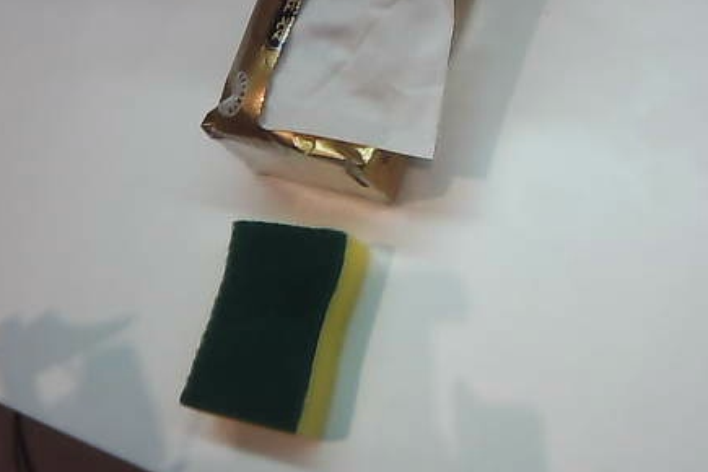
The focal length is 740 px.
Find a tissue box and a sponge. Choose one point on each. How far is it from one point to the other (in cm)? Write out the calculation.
Tissue box: pixel (321, 160), depth ≈ 35.9 cm
Sponge: pixel (274, 339), depth ≈ 36.8 cm
Difference in the image plane ≈ 9.1 cm
Depth difference = 36.8 - 35.9 = 0.9 cm
Straight-line distance = √(difference in the image plane² + depth difference²) = √(9.1² + 0.9²) = 9.1 cm
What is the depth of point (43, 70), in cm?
53.6
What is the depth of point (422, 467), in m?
0.350
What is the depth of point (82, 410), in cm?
43.6
